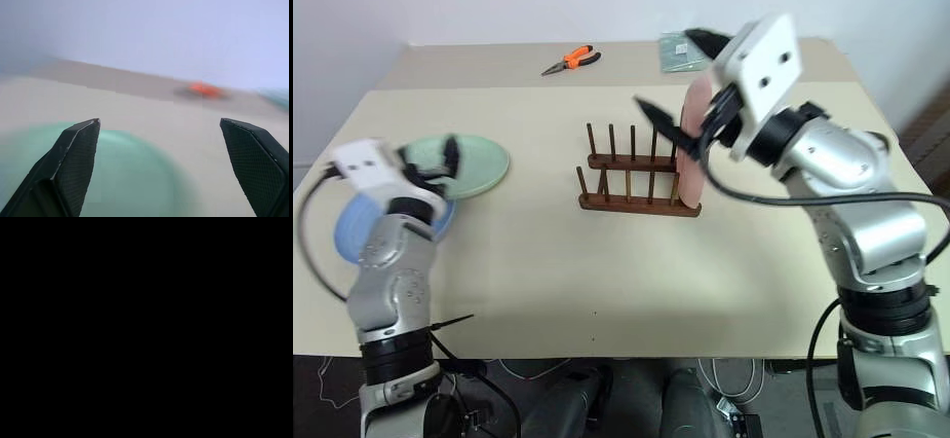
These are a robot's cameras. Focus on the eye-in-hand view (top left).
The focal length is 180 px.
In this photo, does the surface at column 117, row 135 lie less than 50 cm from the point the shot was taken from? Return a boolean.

true

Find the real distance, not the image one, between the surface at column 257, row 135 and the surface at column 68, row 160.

7.4 cm

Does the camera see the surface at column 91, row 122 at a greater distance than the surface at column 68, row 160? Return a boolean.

true

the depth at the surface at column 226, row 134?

9.5 cm

